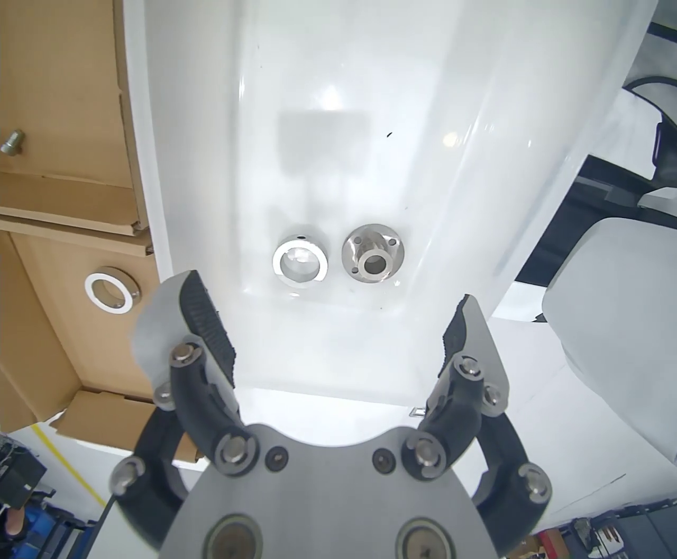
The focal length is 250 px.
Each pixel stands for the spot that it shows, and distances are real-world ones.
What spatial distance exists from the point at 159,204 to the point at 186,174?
0.327 ft

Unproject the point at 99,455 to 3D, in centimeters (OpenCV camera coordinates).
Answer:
(-195.2, 145.9, 196.1)

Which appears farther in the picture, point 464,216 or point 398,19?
point 464,216

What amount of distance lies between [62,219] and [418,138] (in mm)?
251

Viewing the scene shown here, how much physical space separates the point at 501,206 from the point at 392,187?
96 millimetres

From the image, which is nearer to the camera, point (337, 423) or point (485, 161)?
point (485, 161)

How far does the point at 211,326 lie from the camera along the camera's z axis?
95 millimetres

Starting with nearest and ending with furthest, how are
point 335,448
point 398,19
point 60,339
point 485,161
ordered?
point 335,448 < point 398,19 < point 485,161 < point 60,339

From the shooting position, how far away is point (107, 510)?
56.7cm

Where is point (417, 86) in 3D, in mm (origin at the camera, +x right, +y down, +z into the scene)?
(60, -136, 168)

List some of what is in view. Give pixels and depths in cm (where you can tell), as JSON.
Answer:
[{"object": "white table", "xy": [371, 106], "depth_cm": 17.5}, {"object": "flanged hub", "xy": [373, 259], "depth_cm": 21.7}, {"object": "plain ring", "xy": [299, 263]}]

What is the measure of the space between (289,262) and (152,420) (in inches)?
6.88

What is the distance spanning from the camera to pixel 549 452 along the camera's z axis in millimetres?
1904

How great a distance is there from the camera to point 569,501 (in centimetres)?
247.5

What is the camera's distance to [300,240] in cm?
21.4

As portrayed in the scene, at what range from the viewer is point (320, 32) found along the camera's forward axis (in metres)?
0.15

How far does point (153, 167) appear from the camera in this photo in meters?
0.11

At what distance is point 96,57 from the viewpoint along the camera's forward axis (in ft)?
0.51
